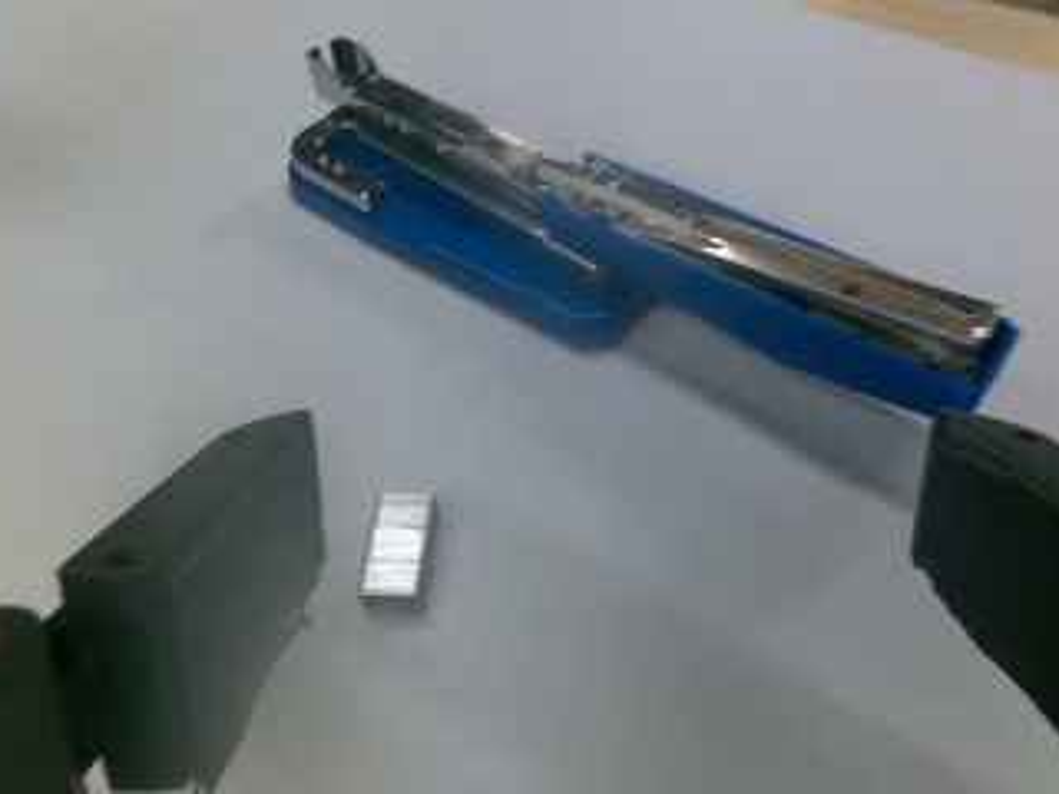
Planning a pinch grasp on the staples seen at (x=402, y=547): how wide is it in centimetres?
1.4
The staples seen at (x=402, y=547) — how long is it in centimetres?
2.5
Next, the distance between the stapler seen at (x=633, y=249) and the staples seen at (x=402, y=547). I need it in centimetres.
8.8
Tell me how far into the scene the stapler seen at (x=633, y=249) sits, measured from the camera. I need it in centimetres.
17.4
